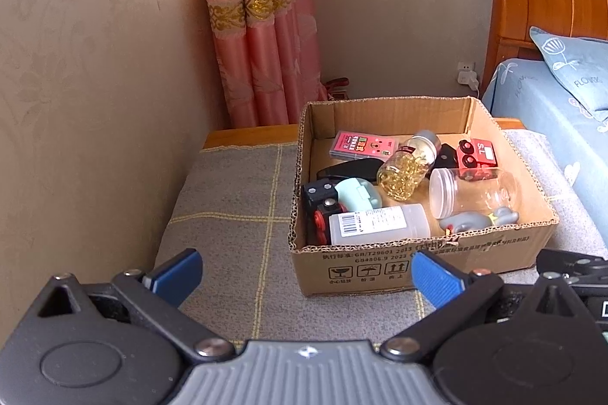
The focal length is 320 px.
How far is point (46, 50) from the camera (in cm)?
19.6
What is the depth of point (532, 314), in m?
0.061
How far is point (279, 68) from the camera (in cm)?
59.7
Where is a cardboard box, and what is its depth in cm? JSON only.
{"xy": [512, 247], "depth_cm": 24.7}
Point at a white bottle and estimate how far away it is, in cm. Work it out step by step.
Position in the image: (401, 221)
Edges: (330, 230), (427, 220)
Size in the image = sqrt((427 - 330)**2 + (230 - 220)**2) = 98 px
True size ~ 8.2 cm
Distance from the camera = focal length * true size / size in the image = 320 * 8.2 / 98 = 26.8 cm
